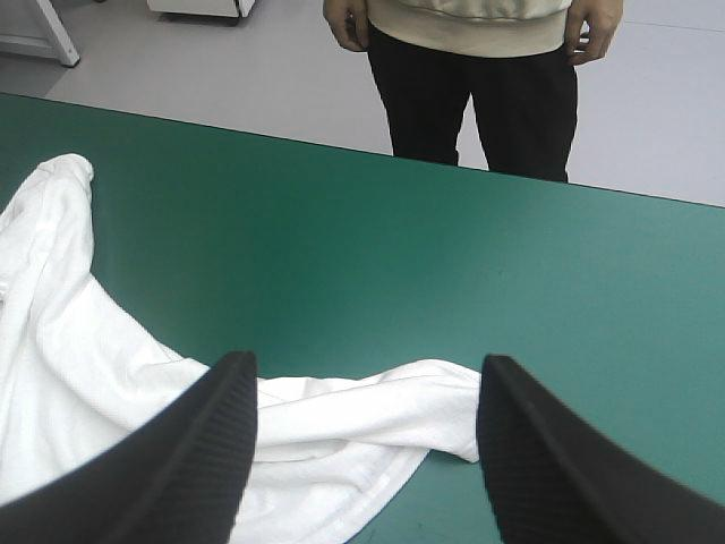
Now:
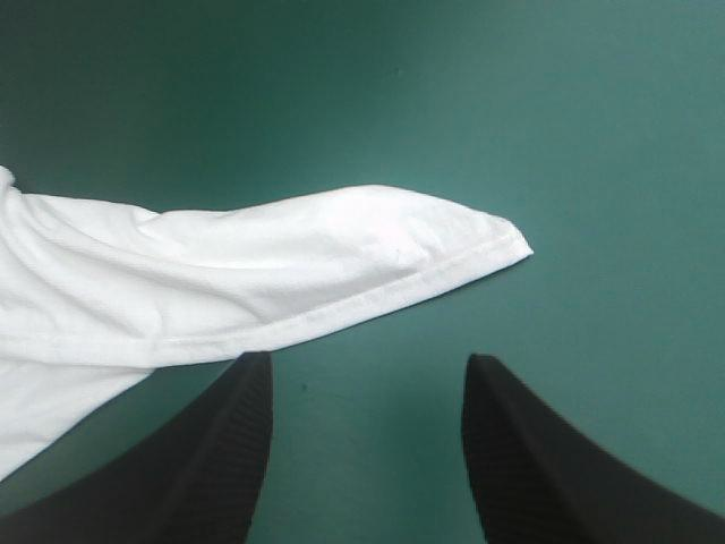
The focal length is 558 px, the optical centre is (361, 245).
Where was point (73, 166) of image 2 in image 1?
[246, 313]
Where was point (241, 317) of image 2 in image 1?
[372, 452]
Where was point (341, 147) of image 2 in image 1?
[458, 327]
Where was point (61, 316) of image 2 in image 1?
hidden
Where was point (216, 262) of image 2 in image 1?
[353, 403]
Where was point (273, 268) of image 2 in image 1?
[400, 414]
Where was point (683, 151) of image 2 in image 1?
out of view
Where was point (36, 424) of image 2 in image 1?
hidden
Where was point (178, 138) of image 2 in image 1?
[330, 304]
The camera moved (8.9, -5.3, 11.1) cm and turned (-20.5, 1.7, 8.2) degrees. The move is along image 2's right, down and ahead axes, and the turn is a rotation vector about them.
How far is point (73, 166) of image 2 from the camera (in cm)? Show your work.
Same point in image 1: (246, 313)
Lens distortion: small
Without the rotation = (246, 313) rotated by (20.5, -1.7, -8.2) degrees = (223, 129)
Disparity in x = 223 - 73 = 150 px
Pixels from centre = 223 - 361 = -138 px
Depth = (focal length * move right - pixels from centre * move ahead) / disparity = (558 * 8.9 - (-138) * 11.1) / 150 = (4966.2 - (-1531.8)) / 150 = 6498 / 150 = 43.3 cm
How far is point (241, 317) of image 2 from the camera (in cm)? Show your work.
Same point in image 1: (372, 452)
Lens distortion: small
Without the rotation = (372, 452) rotated by (20.5, -1.7, -8.2) degrees = (369, 242)
Disparity in x = 369 - 241 = 128 px
Pixels from centre = 369 - 361 = 8 px
Depth = (focal length * move right - pixels from centre * move ahead) / disparity = (558 * 8.9 - 8 * 11.1) / 128 = (4966.2 - 88.8) / 128 = 4877.4 / 128 = 38.1 cm
